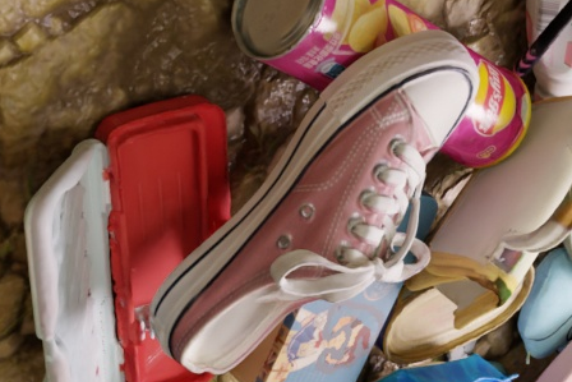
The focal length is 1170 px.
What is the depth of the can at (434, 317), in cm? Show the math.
Edge pixels: (381, 338), (526, 298)
Real size ≈ 11.4 cm
Size in pixels = sqrt((526 - 381)^2 + (338 - 298)^2) = 150 px
Depth = focal length * real size / size in pixels = 1170 * 11.4 / 150 = 88.9 cm
